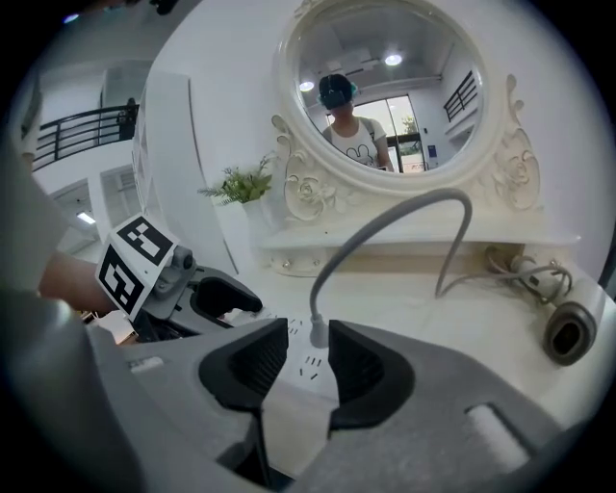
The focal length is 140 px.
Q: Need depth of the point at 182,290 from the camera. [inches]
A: 5.2 in
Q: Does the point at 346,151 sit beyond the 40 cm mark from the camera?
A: no
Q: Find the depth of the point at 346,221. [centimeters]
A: 35.2 cm
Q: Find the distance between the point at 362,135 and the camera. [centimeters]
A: 27.5 cm
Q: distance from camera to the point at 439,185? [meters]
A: 0.218 m
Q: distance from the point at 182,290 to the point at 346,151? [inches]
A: 15.5 in
